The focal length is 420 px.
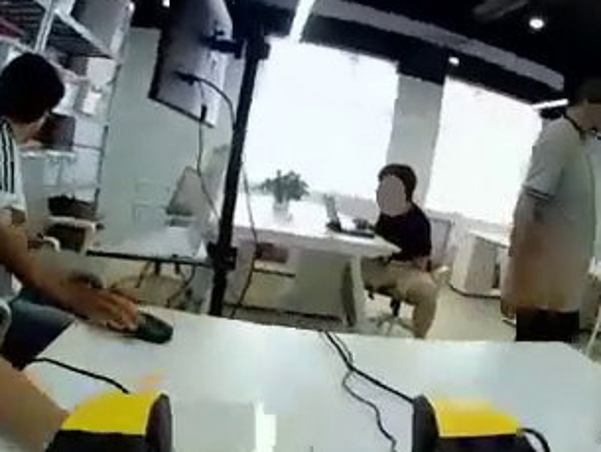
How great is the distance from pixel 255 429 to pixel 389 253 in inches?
89.53

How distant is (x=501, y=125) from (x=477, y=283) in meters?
2.065

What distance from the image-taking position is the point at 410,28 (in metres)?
3.845

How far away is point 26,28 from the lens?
2.074 m

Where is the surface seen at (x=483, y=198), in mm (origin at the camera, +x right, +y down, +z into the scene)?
(2284, -328, 4831)

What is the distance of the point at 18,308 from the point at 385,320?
90.66 inches

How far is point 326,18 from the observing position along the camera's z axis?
4.323 m

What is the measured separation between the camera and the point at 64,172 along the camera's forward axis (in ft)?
9.101

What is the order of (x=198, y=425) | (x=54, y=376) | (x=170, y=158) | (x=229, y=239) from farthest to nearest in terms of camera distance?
(x=170, y=158) > (x=229, y=239) > (x=54, y=376) > (x=198, y=425)

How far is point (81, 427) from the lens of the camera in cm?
8.5

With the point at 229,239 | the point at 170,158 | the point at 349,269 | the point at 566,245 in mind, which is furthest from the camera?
the point at 170,158

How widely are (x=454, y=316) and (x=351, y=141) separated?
2.197m

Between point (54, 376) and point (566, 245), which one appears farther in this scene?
point (566, 245)

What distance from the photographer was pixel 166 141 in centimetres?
420.7

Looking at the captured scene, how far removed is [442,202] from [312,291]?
2552 millimetres

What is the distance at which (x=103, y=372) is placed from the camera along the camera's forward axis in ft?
1.747

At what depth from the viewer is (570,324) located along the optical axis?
1.352m

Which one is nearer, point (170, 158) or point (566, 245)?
point (566, 245)

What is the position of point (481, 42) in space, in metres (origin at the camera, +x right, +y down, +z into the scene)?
(1.991, -1.971, 3.912)

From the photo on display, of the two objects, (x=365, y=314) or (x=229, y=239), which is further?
(x=365, y=314)

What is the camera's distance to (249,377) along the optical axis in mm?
628

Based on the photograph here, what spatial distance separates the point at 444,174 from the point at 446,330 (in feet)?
7.146

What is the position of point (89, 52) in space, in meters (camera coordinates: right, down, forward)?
(-1.697, -1.389, 2.837)
